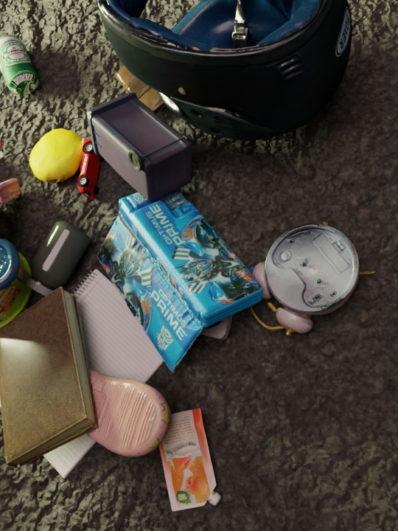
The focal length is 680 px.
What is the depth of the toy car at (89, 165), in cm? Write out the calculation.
Opposite edges: (91, 140), (85, 195)
Physical size ≈ 8.5 cm
Size in the image = √((91 − 85)² + (195 − 140)²) = 55 px
Distance = focal length × physical size / size in the image = 680 × 8.5 / 55 = 105.1 cm
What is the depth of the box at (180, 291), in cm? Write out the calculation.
Opposite edges: (118, 200), (218, 324)
Physical size ≈ 21.6 cm
Size in the image = √((218 − 118)² + (324 − 200)²) = 159 px
Distance = focal length × physical size / size in the image = 680 × 21.6 / 159 = 92.4 cm
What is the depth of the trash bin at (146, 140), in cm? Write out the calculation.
Opposite edges: (96, 105), (184, 185)
Physical size ≈ 17.0 cm
Size in the image = √((184 − 96)² + (185 − 105)²) = 119 px
Distance = focal length × physical size / size in the image = 680 × 17.0 / 119 = 97.1 cm
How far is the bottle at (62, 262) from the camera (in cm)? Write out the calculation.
Opposite edges: (77, 227), (36, 291)
Physical size ≈ 11.2 cm
Size in the image = √((77 − 36)² + (291 − 227)²) = 76 px
Distance = focal length × physical size / size in the image = 680 × 11.2 / 76 = 100.2 cm
